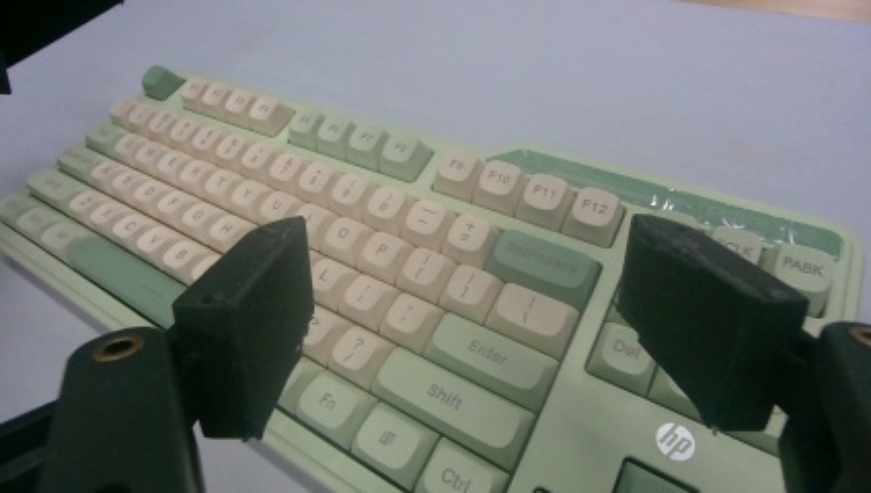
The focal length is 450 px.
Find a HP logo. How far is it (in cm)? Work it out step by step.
Position in the image: (676, 440)
Edges: (656, 442), (695, 442)
Span in pixels = 695 - 656 = 39 px
True span ~ 1.0 cm
Depth = focal length * true span / span in pixels = 450 * 1.0 / 39 = 11.5 cm
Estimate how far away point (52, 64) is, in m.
0.384
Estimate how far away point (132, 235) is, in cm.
20.0
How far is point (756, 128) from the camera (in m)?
0.225
